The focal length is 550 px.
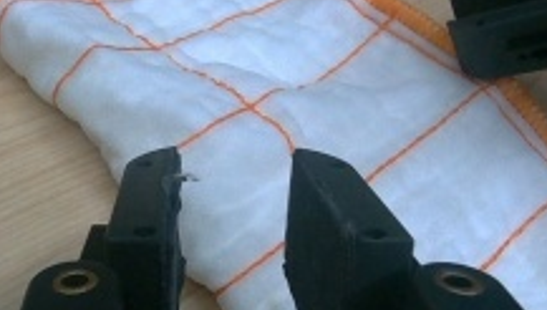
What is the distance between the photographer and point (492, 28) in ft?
0.656

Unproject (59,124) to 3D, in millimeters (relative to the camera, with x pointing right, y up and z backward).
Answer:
(-74, 11, -180)

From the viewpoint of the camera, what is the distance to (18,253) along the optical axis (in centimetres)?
14.9

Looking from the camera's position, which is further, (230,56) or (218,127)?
(230,56)

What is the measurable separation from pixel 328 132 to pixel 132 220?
12.1cm

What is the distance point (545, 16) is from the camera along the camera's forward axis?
0.632ft

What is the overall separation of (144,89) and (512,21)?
0.404 feet

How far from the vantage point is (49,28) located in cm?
17.8

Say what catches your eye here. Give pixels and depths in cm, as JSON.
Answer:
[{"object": "cloth", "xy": [306, 66], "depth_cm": 21.6}]

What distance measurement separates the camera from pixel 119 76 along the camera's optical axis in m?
0.172

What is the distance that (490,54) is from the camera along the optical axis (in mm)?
205

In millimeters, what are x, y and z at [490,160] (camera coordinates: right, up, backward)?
(74, -2, -204)

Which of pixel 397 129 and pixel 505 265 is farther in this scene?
pixel 397 129

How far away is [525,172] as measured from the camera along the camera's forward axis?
205 mm

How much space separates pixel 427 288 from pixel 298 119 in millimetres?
121

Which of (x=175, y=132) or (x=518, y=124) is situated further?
(x=518, y=124)

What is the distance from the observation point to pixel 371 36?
233 millimetres

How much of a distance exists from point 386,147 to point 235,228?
2.64 inches
